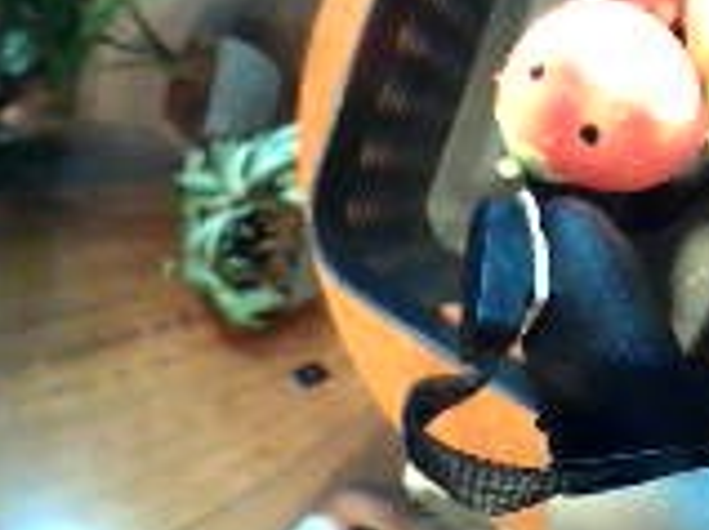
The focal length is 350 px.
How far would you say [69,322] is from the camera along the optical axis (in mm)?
781

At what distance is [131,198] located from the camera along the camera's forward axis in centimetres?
147.6

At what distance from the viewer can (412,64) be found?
8.37 inches

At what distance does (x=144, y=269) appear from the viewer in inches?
43.25

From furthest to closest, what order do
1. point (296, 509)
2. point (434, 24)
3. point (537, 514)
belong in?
1. point (296, 509)
2. point (537, 514)
3. point (434, 24)

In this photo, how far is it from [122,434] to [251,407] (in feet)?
1.044

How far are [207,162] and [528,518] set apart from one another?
1118 mm

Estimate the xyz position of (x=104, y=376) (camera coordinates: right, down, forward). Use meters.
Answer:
(-0.613, 0.288, 0.714)

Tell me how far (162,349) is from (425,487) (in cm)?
75.0

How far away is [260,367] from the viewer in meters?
0.948

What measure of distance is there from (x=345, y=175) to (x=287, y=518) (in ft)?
2.305

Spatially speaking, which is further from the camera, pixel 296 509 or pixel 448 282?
pixel 296 509

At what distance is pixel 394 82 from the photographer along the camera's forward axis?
0.210 metres

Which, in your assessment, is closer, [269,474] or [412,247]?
[412,247]

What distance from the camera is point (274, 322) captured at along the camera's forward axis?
1.125m

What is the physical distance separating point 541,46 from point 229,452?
2.796 feet

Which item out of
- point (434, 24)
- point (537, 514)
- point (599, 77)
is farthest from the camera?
point (537, 514)

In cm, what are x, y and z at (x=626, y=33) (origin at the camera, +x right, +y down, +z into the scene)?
(14.0, -11.4, 12.2)

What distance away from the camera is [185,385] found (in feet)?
2.619

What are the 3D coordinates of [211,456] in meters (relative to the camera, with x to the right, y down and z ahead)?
(-0.306, 0.426, 0.666)

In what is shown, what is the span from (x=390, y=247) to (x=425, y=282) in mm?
41

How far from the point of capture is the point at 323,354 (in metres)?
1.082
